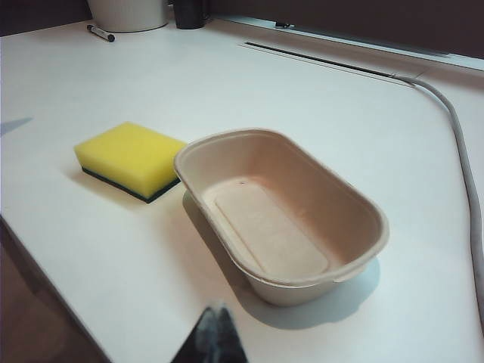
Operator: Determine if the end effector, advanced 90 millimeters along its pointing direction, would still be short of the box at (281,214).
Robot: yes
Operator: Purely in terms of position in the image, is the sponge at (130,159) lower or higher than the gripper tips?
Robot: higher
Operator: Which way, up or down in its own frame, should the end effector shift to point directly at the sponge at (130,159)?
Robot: down
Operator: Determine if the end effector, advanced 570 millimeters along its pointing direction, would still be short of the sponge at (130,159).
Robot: no
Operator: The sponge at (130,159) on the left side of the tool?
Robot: yes
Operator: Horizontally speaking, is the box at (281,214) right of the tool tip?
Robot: yes
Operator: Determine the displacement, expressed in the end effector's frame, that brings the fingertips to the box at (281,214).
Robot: right: 37 millimeters, then down: 108 millimeters, then forward: 189 millimeters
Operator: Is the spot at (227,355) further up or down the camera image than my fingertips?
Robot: down
